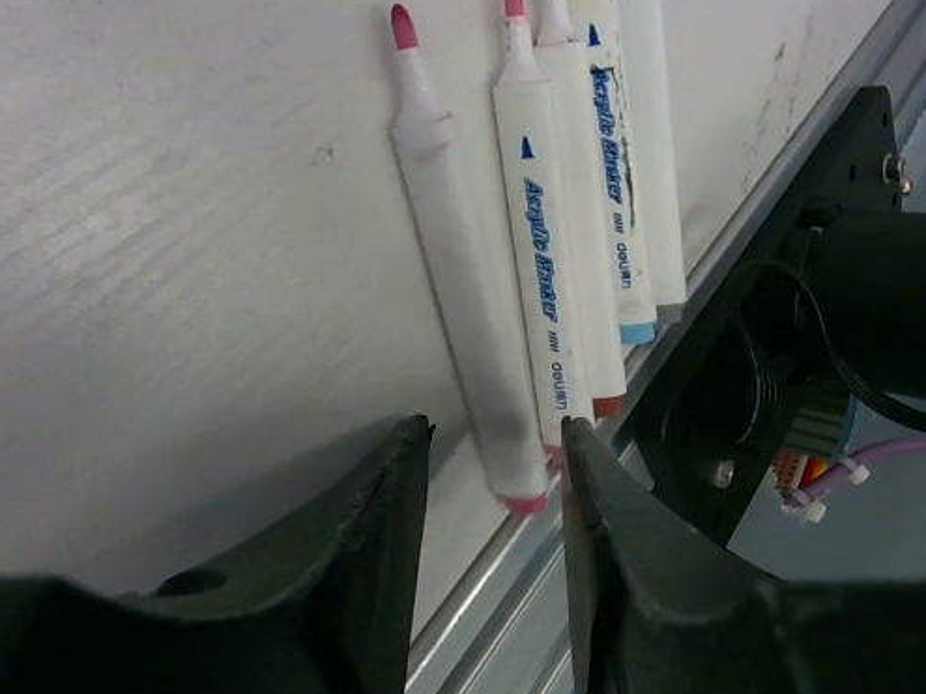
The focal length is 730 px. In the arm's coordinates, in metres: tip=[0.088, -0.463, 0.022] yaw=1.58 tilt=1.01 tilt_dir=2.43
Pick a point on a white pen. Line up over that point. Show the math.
White pen: at (489, 358)
Spot straight below the gripper: (450, 411)
Gap right in the image ≈ 0.008 m
Gap up in the image ≈ 0.012 m
Image right, in the arm's axes = (cos(yaw), sin(yaw)) = (cos(1.58), sin(1.58)) = (-0.009, 1.000)
Image up, in the arm's axes = (-sin(yaw), cos(yaw)) = (-1.000, -0.009)
Move = gap right * image right + gap up * image up = 0.008 * (-0.009, 1.000) + 0.012 * (-1.000, -0.009) = (-0.012, 0.008) m
Target = tip + move = (0.088, -0.463) + (-0.012, 0.008) = (0.076, -0.455) m
Distance to move = sqrt((-0.012)^2 + 0.008^2) = 0.014 m
Already lined up (within 0.02 m)? 0.014 < 0.02, so yes
